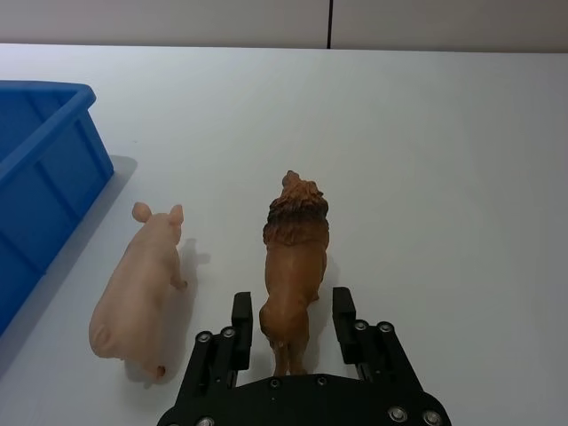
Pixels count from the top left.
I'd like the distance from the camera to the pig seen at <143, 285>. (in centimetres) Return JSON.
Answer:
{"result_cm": 17.0}
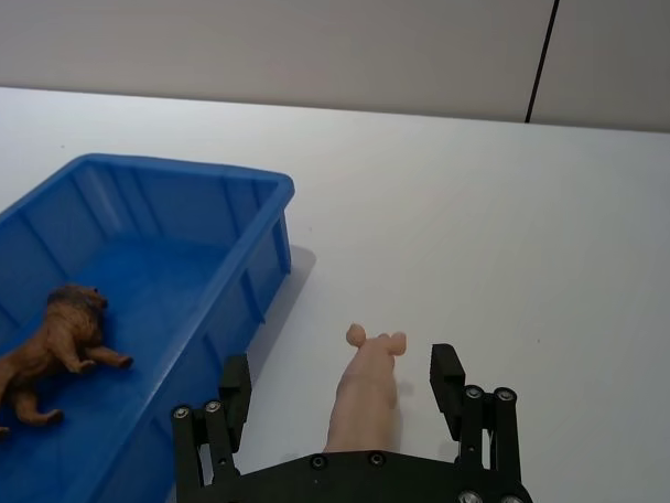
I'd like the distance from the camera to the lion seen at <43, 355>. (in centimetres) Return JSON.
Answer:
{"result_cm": 24.2}
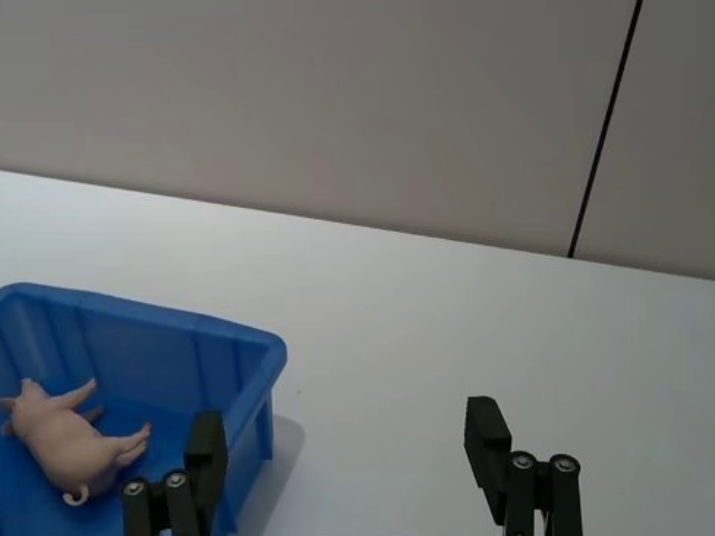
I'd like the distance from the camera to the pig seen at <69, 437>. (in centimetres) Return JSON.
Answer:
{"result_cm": 28.5}
